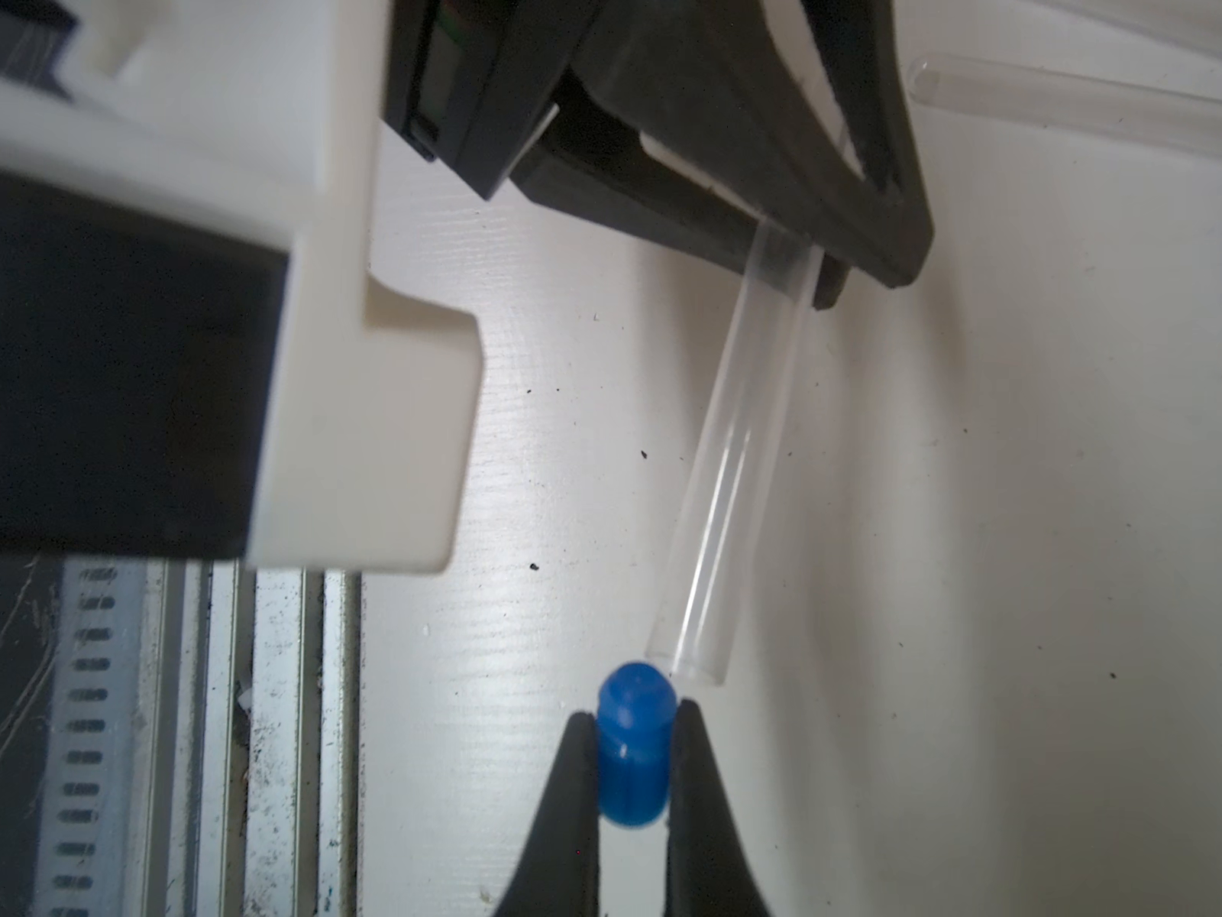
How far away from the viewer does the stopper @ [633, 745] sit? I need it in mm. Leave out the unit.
85
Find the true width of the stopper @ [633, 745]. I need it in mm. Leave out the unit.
12
